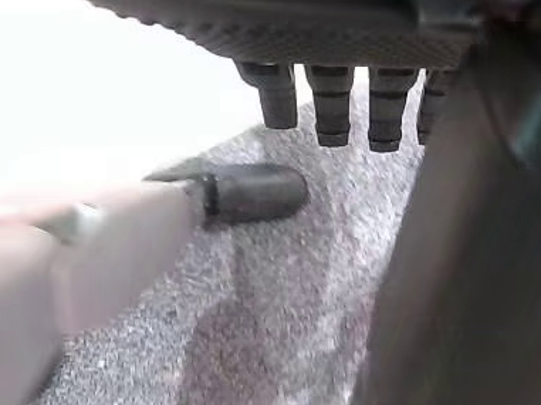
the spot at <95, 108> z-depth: 56.5 cm
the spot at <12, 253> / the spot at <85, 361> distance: 37.5 cm
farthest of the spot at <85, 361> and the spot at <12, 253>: The spot at <85, 361>
